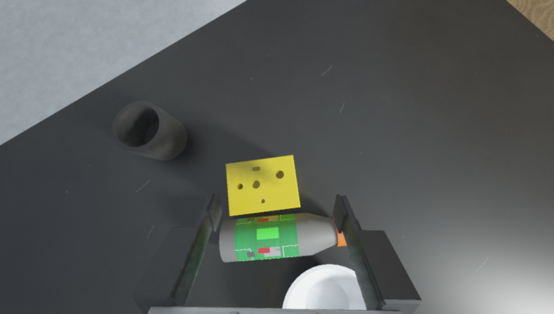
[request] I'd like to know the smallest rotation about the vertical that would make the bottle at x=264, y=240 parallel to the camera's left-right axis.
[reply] 5 deg
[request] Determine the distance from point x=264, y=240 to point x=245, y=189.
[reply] 54 millimetres
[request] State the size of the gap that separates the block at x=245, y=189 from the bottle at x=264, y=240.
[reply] 6 millimetres
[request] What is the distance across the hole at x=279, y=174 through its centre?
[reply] 8 millimetres
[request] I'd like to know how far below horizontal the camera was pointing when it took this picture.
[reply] 78 deg
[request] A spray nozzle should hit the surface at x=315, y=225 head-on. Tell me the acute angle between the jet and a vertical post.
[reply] 35 deg
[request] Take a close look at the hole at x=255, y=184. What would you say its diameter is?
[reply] 8 millimetres
